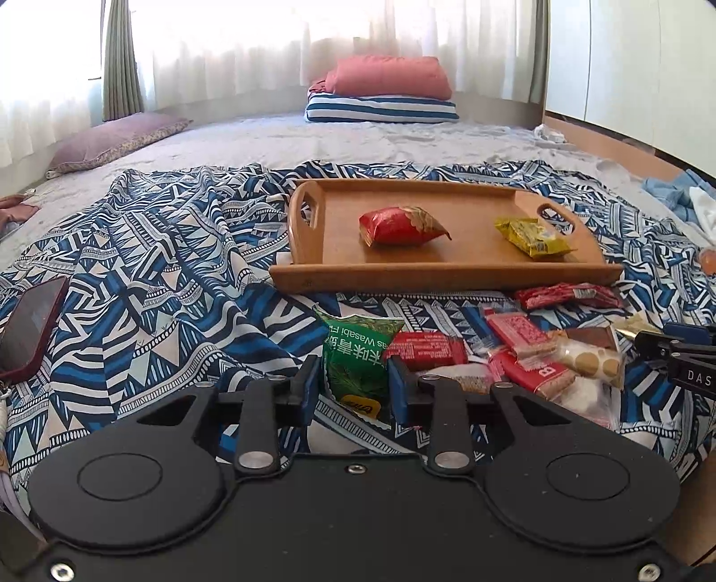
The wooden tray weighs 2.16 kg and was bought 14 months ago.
Now determine: the purple pillow near 112,139 or the blue-and-white patterned blanket near 148,268, which is farther from the camera?
=> The purple pillow is the farther one.
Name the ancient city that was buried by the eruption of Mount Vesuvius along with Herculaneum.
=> Pompeii
Q: distance between pixel 121,280 and pixel 166,263 (mm)?
=> The distance is about 55 millimeters.
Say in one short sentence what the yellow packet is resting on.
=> The yellow packet is resting on the wooden tray.
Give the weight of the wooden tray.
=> 2.16 kg
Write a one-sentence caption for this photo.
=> A robot gripper works among snack packets and a wooden tray on a patterned bed cover.
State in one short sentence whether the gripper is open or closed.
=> The gripper is closed around a green packet.
